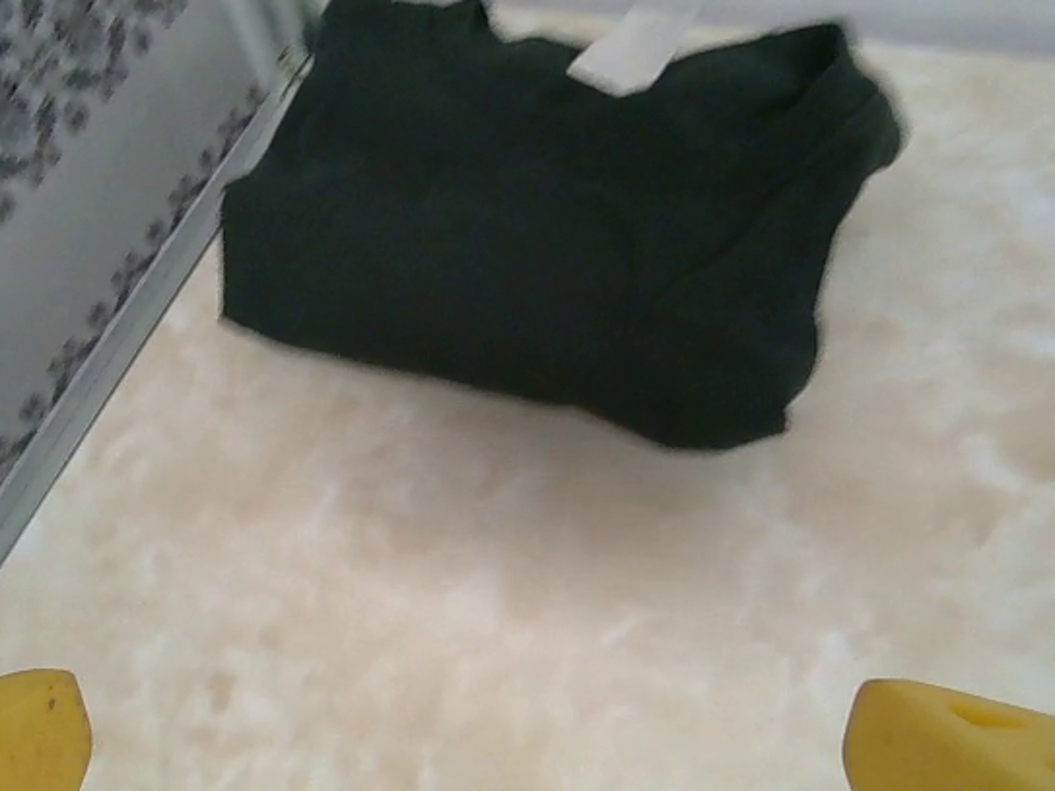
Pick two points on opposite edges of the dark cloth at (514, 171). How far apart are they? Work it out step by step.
Physical span ~ 21.3 cm
Opposite edges: (288, 111), (826, 255)
Span in pixels = sqrt((826 - 288)**2 + (255 - 111)**2) = 557 px
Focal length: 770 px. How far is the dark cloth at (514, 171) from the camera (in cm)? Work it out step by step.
Depth = focal length * physical span / span in pixels = 770 * 21.3 / 557 = 29.4 cm
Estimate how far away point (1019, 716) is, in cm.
8.0
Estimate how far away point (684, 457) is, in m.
0.27
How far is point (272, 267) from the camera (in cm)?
28.9
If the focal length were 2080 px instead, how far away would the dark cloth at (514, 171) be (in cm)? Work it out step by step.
Depth = focal length * physical span / span in pixels = 2080 * 21.3 / 557 = 79.5 cm
